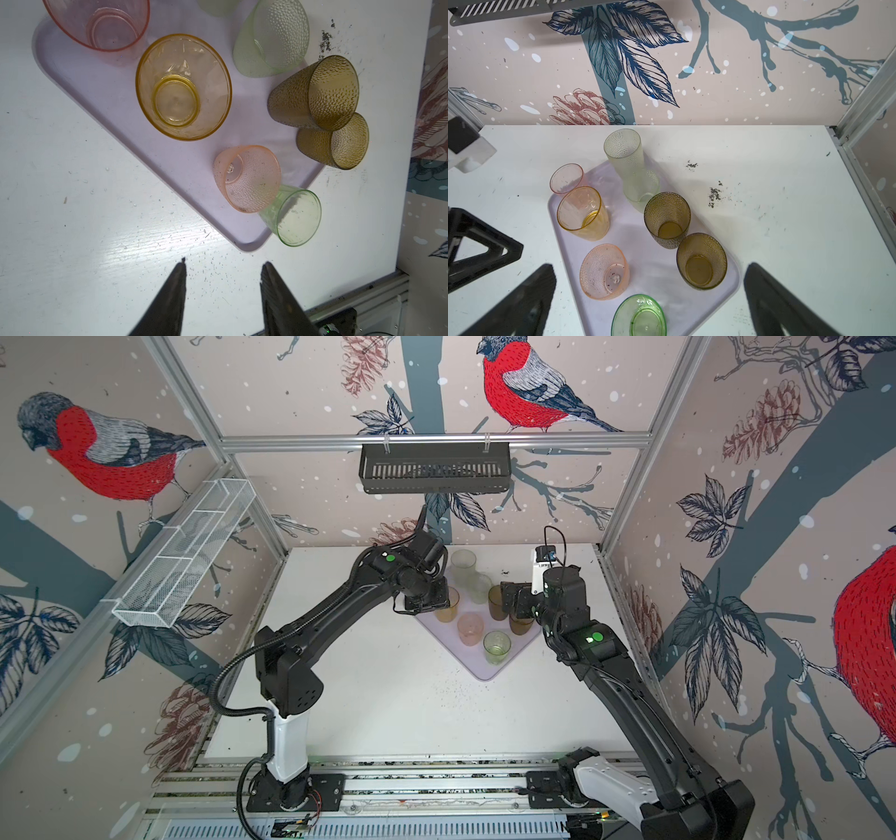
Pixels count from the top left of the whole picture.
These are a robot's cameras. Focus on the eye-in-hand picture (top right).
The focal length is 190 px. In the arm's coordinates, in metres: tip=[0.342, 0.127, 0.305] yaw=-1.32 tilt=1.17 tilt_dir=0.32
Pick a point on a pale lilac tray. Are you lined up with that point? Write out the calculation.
Pale lilac tray: at (653, 276)
Spot straight below the gripper: (677, 316)
Offset right in the picture ≈ -0.040 m
Offset up in the picture ≈ 0.056 m
Picture right, in the arm's axes = (cos(yaw), sin(yaw)) = (cos(-1.32), sin(-1.32)) = (0.248, -0.969)
Picture up, in the arm's axes = (-sin(yaw), cos(yaw)) = (0.969, 0.248)
Move = offset right · picture right + offset up · picture up = -0.040 · (0.248, -0.969) + 0.056 · (0.969, 0.248) = (0.044, 0.053) m
New position = tip + move = (0.342, 0.127) + (0.044, 0.053) = (0.386, 0.180) m
Distance to move = √(0.044² + 0.053²) = 0.069 m
Lined up (within 0.02 m)? 0.069 ≥ 0.02, so no
